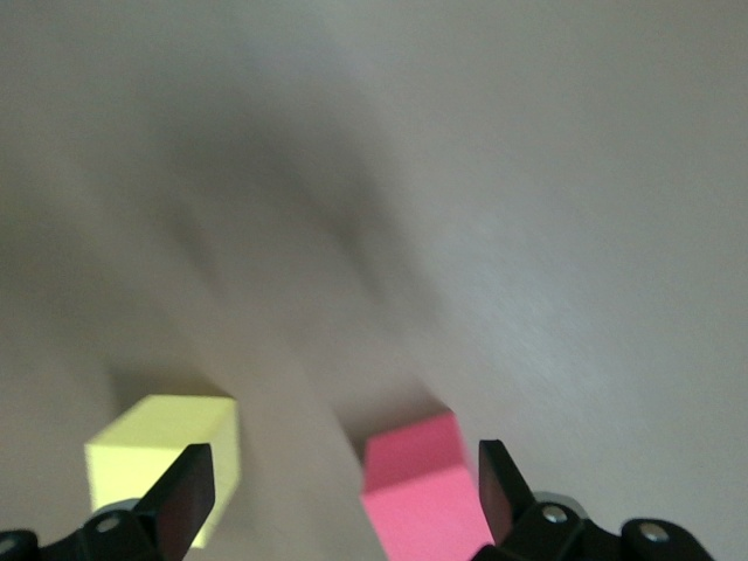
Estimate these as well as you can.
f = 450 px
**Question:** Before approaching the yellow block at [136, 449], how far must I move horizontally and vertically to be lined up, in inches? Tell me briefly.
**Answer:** About 4.6 inches left and 1.5 inches down.

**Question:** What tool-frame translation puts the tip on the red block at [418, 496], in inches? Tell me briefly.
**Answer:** The red block at [418, 496] is 1.3 inches right, 2.3 inches down and 2.5 inches forward.

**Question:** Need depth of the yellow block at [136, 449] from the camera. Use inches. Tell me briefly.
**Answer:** It's roughly 9.3 inches from the lens.

